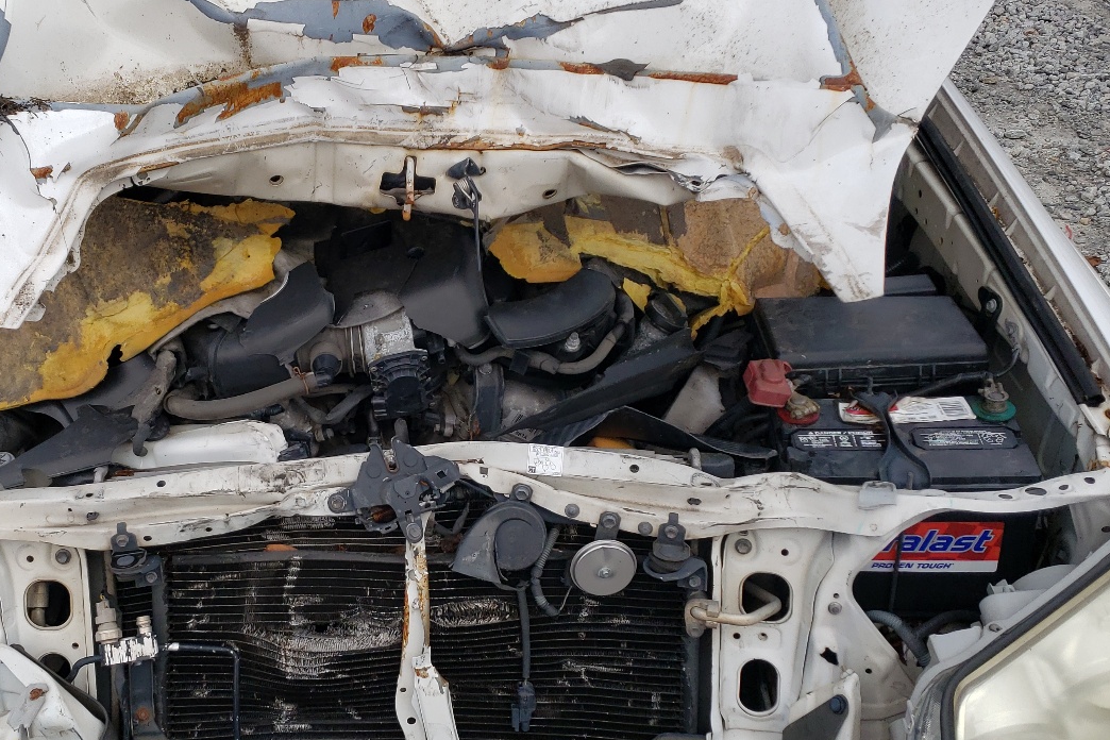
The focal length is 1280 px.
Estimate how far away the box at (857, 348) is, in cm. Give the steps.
Edges: (763, 345), (983, 340)
True size ≈ 29.6 cm
Size in pixels = sqrt((983 - 763)^2 + (345 - 340)^2) = 220 px
Depth = focal length * true size / size in pixels = 1280 * 29.6 / 220 = 172.2 cm
